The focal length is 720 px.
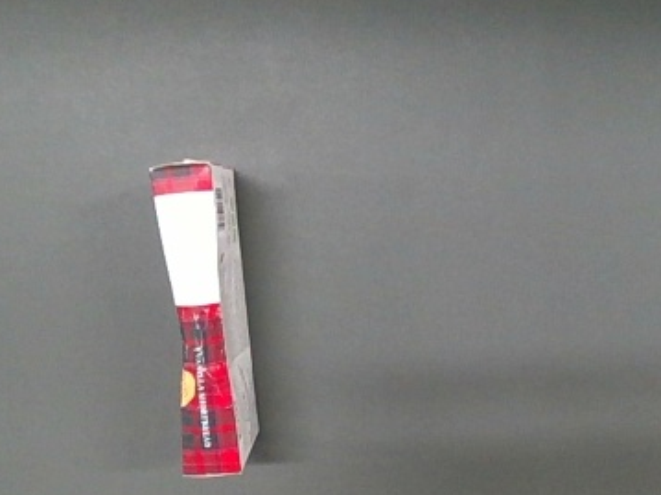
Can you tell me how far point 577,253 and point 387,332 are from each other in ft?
0.500

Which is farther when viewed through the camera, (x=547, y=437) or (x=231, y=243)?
(x=547, y=437)

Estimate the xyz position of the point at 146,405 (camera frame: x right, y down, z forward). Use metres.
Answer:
(-0.142, 0.123, 0.545)

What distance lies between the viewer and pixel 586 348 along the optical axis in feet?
1.750

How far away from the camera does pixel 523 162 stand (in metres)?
0.523

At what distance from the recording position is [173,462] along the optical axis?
1.822 feet

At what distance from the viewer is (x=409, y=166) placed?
52.5 centimetres

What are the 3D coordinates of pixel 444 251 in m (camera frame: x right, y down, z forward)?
(0.085, 0.003, 0.530)

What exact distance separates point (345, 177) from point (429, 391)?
174 mm

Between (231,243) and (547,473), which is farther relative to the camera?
(547,473)

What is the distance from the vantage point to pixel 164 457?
55.0 cm

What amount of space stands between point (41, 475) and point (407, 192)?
1.181 ft

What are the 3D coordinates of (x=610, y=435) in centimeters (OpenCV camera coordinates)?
(21.8, 14.6, 53.9)

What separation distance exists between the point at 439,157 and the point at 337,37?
110mm

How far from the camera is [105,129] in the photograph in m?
0.527

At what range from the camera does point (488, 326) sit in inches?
21.01

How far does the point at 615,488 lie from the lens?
544 millimetres

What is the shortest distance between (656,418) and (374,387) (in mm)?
221

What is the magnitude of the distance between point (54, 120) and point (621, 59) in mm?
406

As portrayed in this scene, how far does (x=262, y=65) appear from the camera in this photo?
52.2 cm
